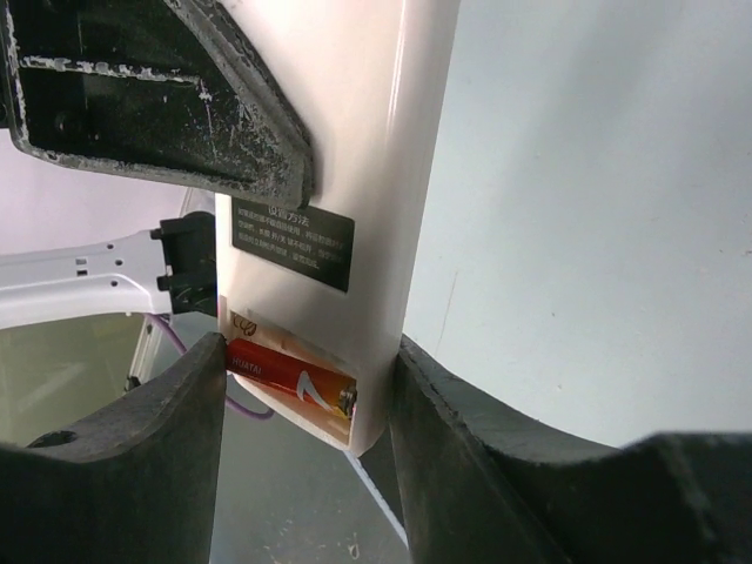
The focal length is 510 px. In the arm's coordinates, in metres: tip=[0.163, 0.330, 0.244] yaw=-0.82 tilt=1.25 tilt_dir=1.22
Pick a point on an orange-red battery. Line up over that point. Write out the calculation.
Orange-red battery: at (321, 387)
Where the gripper would land: (635, 344)
Offset right in the image ≈ 0.022 m (as if seen from straight overhead; perspective puts the point's pixel left of the landing spot)
Offset up in the image ≈ -0.011 m
Image right, in the arm's axes = (cos(yaw), sin(yaw)) = (cos(-0.82), sin(-0.82)) = (0.682, -0.731)
Image up, in the arm's axes = (-sin(yaw), cos(yaw)) = (0.731, 0.682)
Move = offset right * image right + offset up * image up = 0.022 * (0.682, -0.731) + (-0.011) * (0.731, 0.682) = (0.007, -0.024) m
Goal = tip + move = (0.163, 0.330) + (0.007, -0.024) = (0.170, 0.306) m
Length of the move = sqrt(0.007^2 + (-0.024)^2) = 0.025 m
Lined up already (within 0.02 m)? 0.025 >= 0.02, so no
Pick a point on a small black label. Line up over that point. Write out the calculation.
Small black label: at (303, 237)
Where the gripper would land: (635, 344)
Offset right in the image ≈ 0.033 m (as if seen from straight overhead; perspective puts the point's pixel left of the landing spot)
Offset up in the image ≈ 0.022 m
Image right, in the arm's axes = (cos(yaw), sin(yaw)) = (cos(-0.82), sin(-0.82)) = (0.682, -0.731)
Image up, in the arm's axes = (-sin(yaw), cos(yaw)) = (0.731, 0.682)
Move = offset right * image right + offset up * image up = 0.033 * (0.682, -0.731) + 0.022 * (0.731, 0.682) = (0.039, -0.009) m
Goal = tip + move = (0.163, 0.330) + (0.039, -0.009) = (0.202, 0.321) m
Length of the move = sqrt(0.039^2 + (-0.009)^2) = 0.040 m
Lined up already (within 0.02 m)? 0.040 >= 0.02, so no
